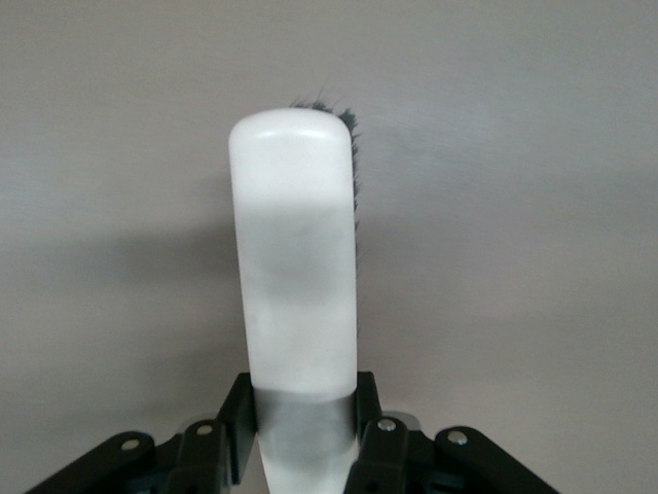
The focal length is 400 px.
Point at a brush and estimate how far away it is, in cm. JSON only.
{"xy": [293, 170], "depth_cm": 11.9}
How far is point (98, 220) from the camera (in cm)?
20.6
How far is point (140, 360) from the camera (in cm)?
21.5
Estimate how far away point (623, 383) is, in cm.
21.9
